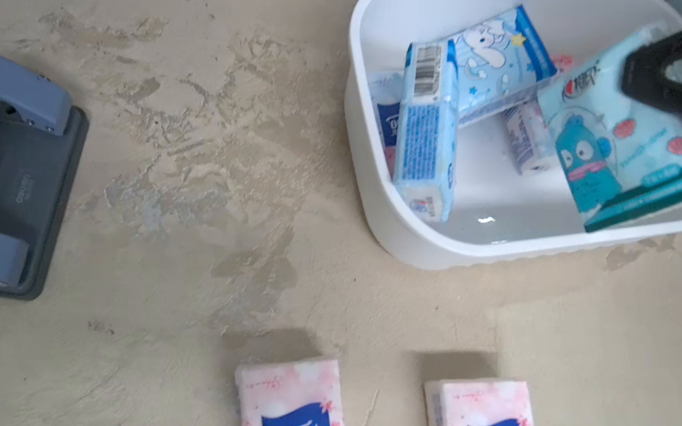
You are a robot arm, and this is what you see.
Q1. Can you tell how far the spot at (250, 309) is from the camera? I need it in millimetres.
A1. Roughly 238 millimetres

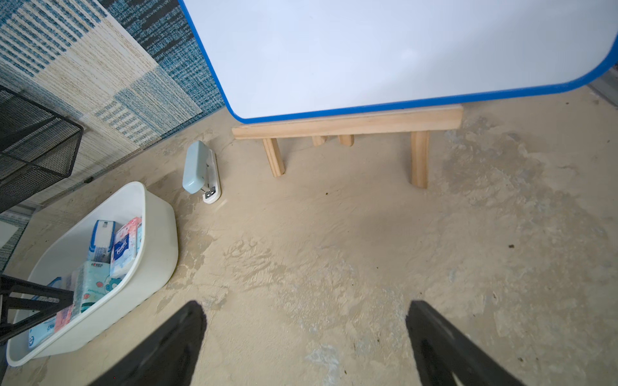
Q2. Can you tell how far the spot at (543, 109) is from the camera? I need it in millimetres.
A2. Roughly 217 millimetres

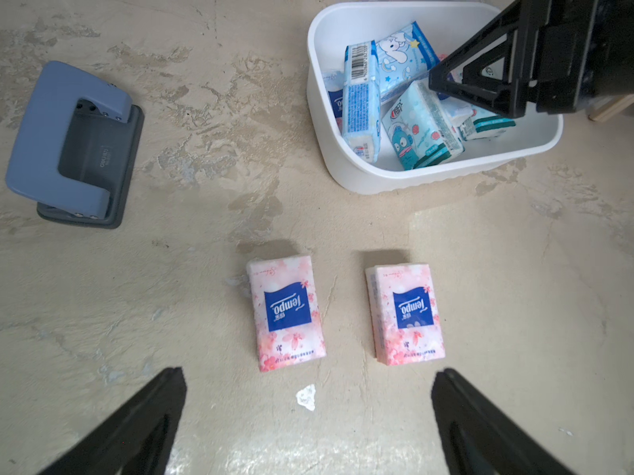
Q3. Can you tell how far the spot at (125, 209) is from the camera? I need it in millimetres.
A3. Roughly 215 millimetres

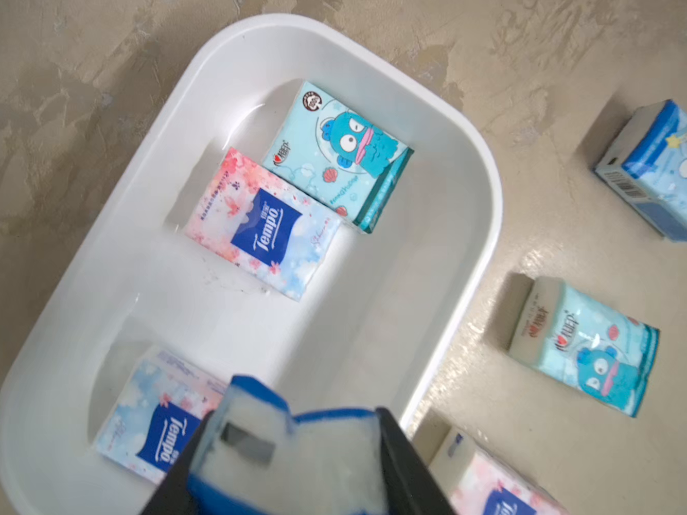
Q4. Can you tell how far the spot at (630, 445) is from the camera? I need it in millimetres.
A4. Roughly 273 millimetres

